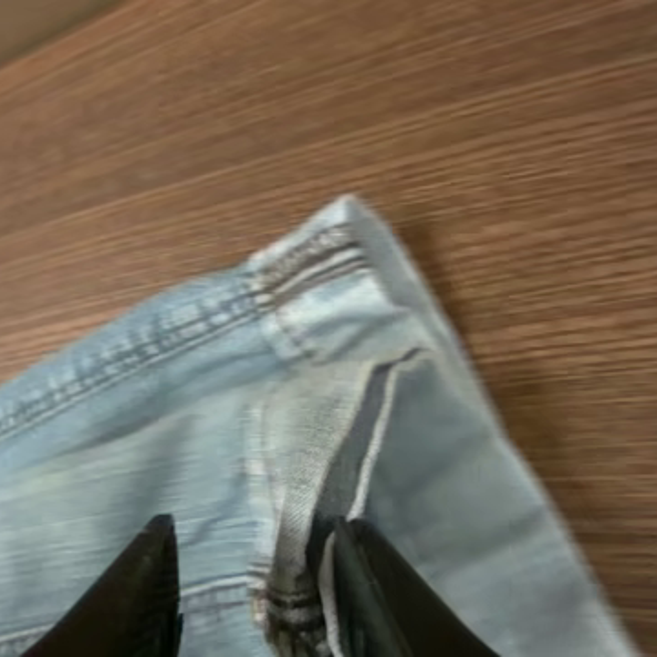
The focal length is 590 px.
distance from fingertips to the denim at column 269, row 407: 6.3 centimeters
